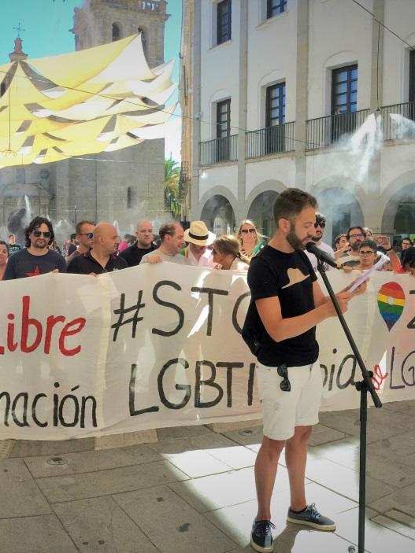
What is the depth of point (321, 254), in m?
2.64
